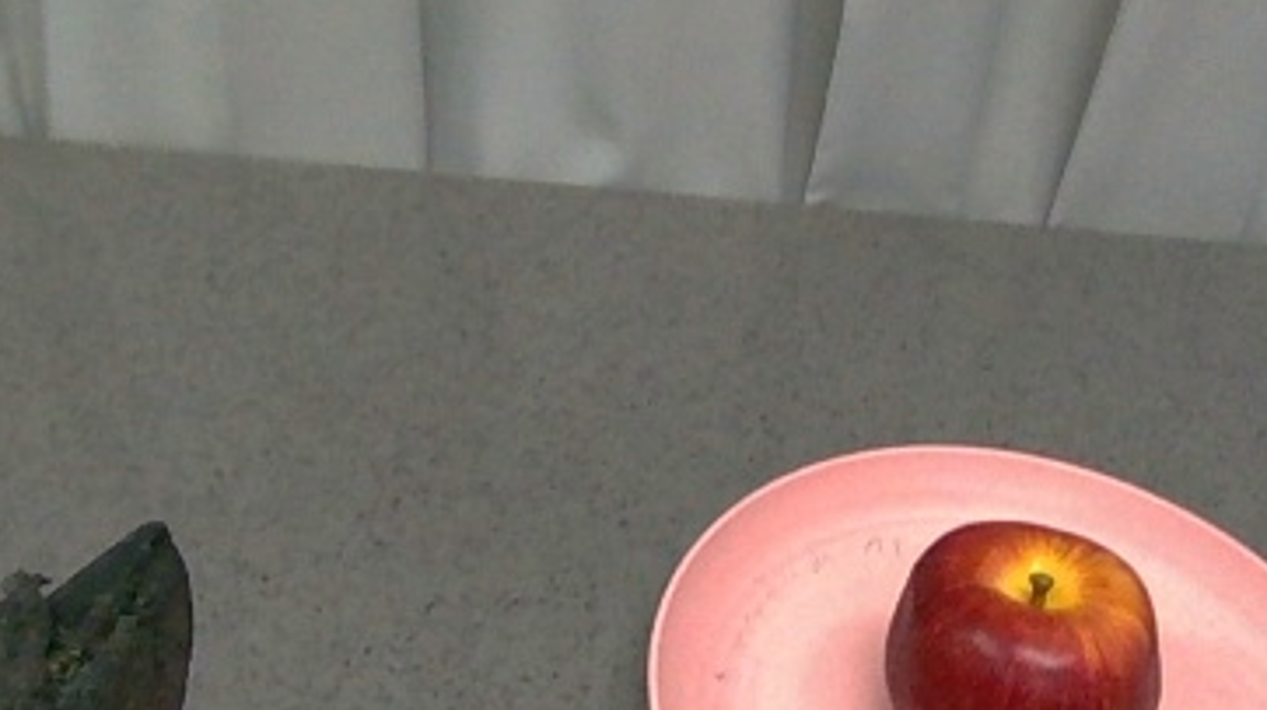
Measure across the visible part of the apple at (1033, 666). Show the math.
Real span ≈ 7.3 cm
Edges: (887, 666), (1160, 666)
Span in pixels = 1160 - 887 = 273 px
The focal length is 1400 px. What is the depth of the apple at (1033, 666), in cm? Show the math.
Depth = focal length * real span / span in pixels = 1400 * 7.3 / 273 = 37.4 cm
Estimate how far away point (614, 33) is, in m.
0.71
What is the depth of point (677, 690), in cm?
42.6
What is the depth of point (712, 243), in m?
0.70
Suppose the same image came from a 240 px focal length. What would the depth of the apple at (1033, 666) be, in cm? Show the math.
Depth = focal length * real span / span in pixels = 240 * 7.3 / 273 = 6.4 cm
